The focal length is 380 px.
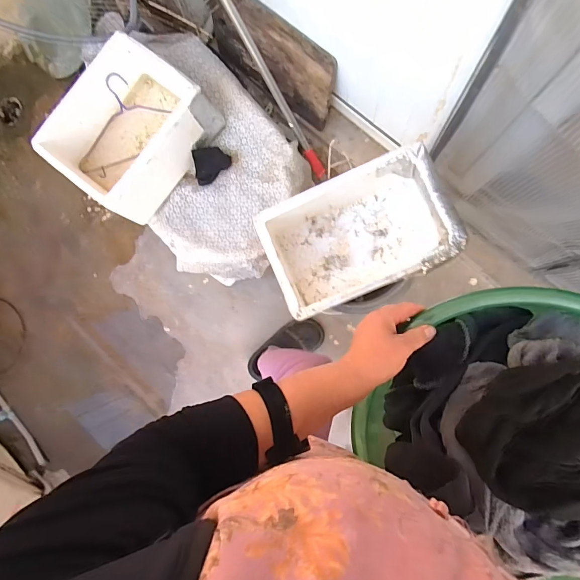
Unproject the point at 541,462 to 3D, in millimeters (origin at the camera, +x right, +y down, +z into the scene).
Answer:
(233, 160, 352)

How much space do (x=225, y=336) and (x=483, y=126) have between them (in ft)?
3.11

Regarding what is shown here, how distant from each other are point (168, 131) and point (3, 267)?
0.89 m

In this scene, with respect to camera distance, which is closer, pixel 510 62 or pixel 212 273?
pixel 510 62

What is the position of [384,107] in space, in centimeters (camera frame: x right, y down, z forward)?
(24.3, -47.0, 97.7)

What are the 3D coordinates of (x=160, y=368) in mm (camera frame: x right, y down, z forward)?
(-462, 279, 1347)

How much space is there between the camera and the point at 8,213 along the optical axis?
137.9 cm

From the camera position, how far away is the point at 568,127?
0.55 meters

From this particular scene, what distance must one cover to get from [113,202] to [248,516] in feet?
3.01

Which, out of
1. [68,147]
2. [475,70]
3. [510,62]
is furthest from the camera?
[68,147]

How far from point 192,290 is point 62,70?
3.084 ft

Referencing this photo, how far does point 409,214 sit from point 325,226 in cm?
18.2

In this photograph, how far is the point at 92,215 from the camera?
135.7cm

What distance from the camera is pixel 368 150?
1174 millimetres

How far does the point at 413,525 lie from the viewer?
0.693 feet

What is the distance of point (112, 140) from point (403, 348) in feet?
3.43

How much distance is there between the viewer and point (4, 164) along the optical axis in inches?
53.85

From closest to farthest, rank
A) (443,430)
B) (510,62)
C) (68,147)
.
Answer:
(443,430), (510,62), (68,147)

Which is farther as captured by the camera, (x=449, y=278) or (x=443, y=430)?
(x=449, y=278)

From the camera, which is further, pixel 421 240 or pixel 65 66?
pixel 65 66

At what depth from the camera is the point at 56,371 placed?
1553mm

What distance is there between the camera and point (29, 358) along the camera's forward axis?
148.8 centimetres

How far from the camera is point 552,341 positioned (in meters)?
0.40
